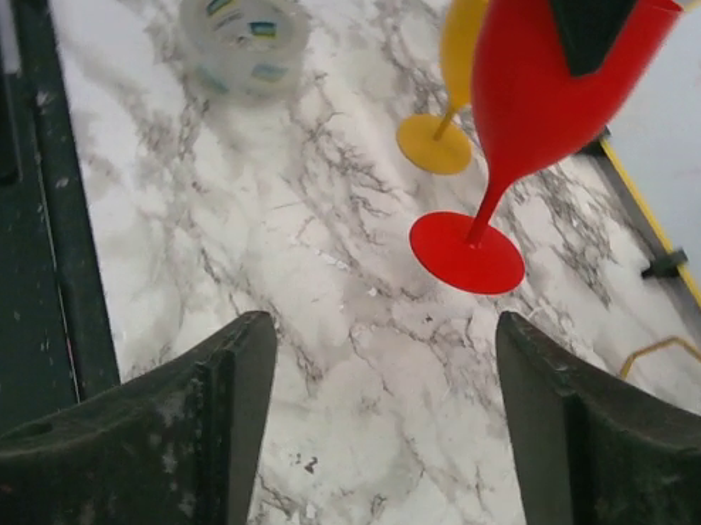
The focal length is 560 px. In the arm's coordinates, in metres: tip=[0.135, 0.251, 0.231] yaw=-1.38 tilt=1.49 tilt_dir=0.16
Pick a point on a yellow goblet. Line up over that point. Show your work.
Yellow goblet: pixel (433, 142)
Where the gripper would land: (275, 500)
Gap right in the image ≈ 0.106 m
Gap up in the image ≈ 0.318 m
Image right, in the arm's axes = (cos(yaw), sin(yaw)) = (cos(-1.38), sin(-1.38)) = (0.190, -0.982)
Image up, in the arm's axes = (-sin(yaw), cos(yaw)) = (0.982, 0.190)
Move = gap right * image right + gap up * image up = 0.106 * (0.190, -0.982) + 0.318 * (0.982, 0.190) = (0.332, -0.044) m
New position = tip + move = (0.135, 0.251) + (0.332, -0.044) = (0.467, 0.207) m
Length of the move = sqrt(0.332^2 + (-0.044)^2) = 0.335 m
Lined up already (within 0.02 m)? 0.335 >= 0.02, so no
